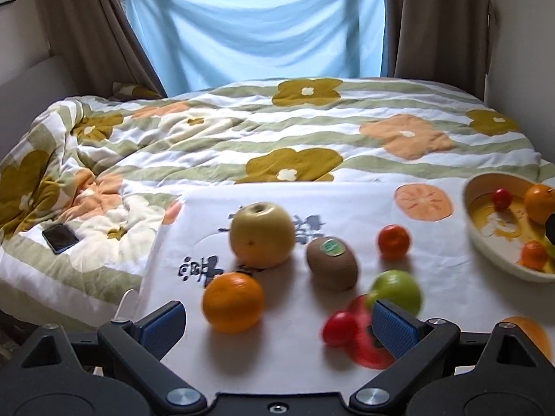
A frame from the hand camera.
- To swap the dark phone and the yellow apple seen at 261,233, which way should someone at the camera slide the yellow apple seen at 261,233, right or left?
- left
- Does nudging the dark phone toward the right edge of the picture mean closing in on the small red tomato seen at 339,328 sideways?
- yes
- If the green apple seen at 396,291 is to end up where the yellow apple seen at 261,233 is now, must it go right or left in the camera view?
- left
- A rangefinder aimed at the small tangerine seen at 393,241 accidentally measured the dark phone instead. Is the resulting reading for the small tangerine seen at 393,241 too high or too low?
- too high
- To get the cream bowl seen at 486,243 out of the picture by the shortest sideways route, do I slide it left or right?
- right
